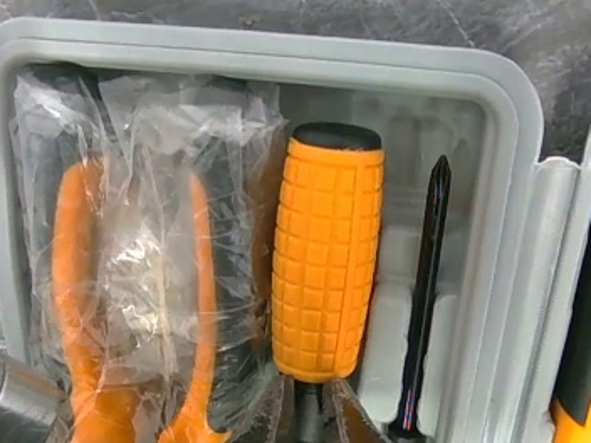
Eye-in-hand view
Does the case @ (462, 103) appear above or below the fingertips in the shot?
The case @ (462, 103) appears above the fingertips in the shot.
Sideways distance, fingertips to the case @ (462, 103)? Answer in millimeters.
It comes to 32 mm right.
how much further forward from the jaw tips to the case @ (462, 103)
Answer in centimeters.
The case @ (462, 103) is 3.5 cm ahead.
